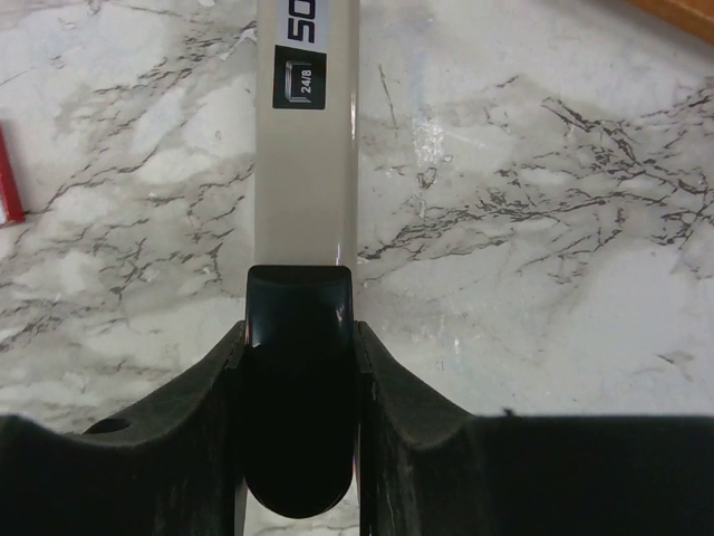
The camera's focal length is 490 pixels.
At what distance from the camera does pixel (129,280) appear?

I'd say 184 mm.

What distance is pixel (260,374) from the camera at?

About 118 mm from the camera.

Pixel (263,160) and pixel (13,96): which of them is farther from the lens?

My answer is pixel (13,96).

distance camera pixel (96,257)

182 mm or so.

